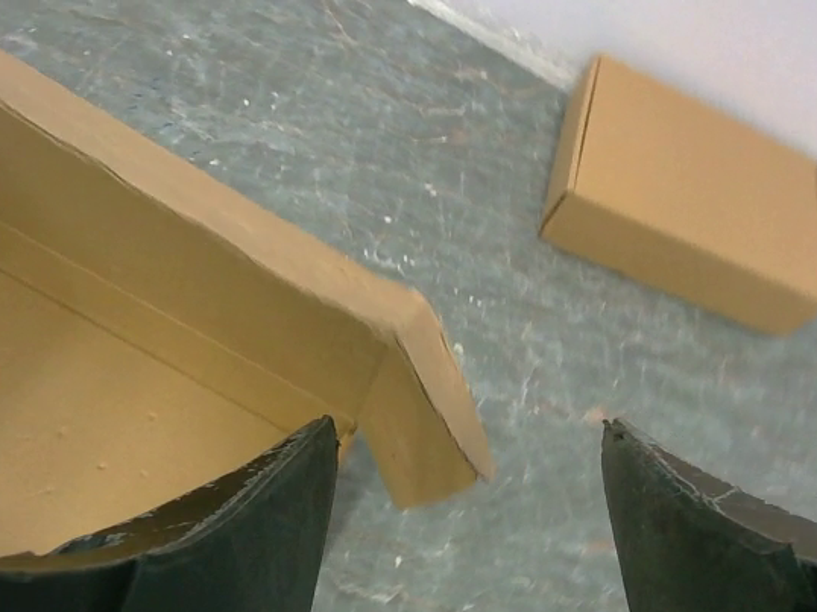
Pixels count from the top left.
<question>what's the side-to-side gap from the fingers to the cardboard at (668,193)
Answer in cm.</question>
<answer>16.9 centimeters to the right.</answer>
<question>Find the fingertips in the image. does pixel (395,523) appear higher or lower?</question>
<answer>In the image, pixel (395,523) appears lower than the fingertips.</answer>
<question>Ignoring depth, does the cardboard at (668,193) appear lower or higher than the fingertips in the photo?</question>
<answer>In the photo, the cardboard at (668,193) appears higher than the fingertips.</answer>
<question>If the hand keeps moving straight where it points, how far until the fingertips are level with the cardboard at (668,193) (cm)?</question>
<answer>35.2 centimeters in the pointing direction.</answer>
